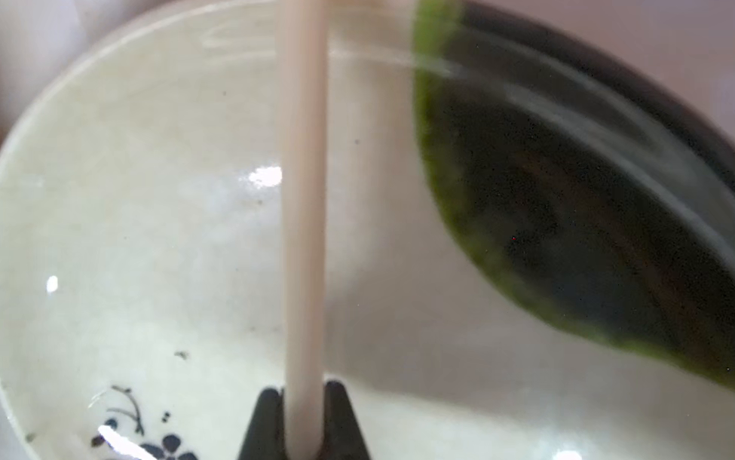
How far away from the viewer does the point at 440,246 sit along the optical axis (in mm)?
90

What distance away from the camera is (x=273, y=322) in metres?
0.11

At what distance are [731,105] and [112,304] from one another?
11.8 cm

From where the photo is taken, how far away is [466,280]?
0.09m

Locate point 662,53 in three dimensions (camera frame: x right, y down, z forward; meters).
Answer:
(0.041, -0.024, 0.075)

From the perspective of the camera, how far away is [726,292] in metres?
0.08

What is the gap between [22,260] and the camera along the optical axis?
0.10m

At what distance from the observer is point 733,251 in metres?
0.07

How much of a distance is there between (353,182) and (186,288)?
0.151 feet

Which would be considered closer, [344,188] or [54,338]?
[344,188]

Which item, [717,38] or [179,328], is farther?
[179,328]

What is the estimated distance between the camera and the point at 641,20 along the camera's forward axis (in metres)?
0.07

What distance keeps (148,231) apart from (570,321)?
0.258 feet

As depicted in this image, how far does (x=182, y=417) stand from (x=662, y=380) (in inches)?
3.92

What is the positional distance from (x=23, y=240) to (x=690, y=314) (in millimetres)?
114

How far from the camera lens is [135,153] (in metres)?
0.09

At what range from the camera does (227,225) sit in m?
0.10

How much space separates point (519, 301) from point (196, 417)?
0.264 feet

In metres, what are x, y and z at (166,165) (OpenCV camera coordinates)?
(-0.038, -0.011, 0.090)

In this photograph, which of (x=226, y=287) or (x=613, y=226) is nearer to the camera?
(x=613, y=226)

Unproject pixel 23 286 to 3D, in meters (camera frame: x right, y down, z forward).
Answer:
(-0.072, 0.011, 0.101)
